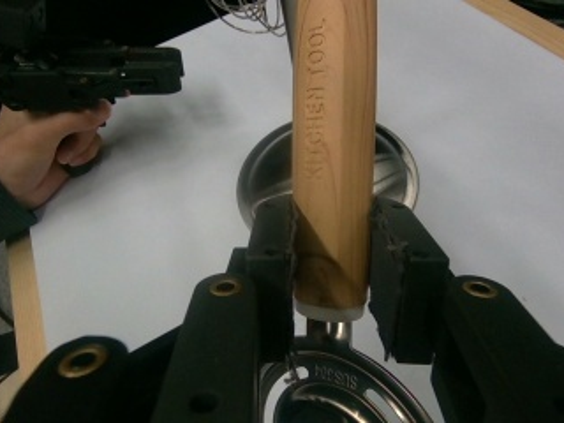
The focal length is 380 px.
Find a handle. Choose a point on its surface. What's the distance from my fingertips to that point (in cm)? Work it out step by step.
Where the fingertips would meet: at (322, 233), depth ≈ 11.2 cm
Handle: at (333, 150), depth ≈ 9.6 cm
Ahead = object depth − fingertip depth = 9.6 − 11.2 = -1.6 cm
Right of the fingertips ≈ 0.2 cm
Down from the fingertips ≈ -2.2 cm
Straight-line distance = √(ahead² + right² + down²) = √((-1.6)² + 0.2² + (-2.2)²) = 2.7 cm
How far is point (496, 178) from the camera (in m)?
0.296
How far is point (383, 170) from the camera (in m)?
0.309
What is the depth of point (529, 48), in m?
0.366
